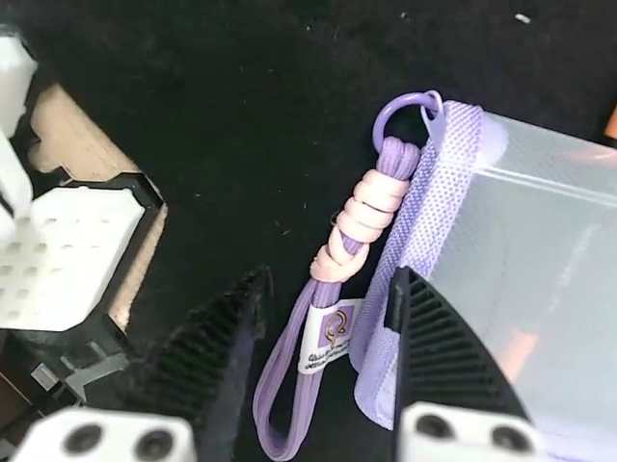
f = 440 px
- point x=452, y=437 z-depth: 0.074 m
- far object point x=584, y=249 vs point x=273, y=419: point x=273, y=419
- nearest to cam (point x=58, y=195|point x=161, y=443): point x=161, y=443
- camera-to-point x=387, y=142 distance: 0.139 m
- depth at point x=24, y=352: 0.185 m
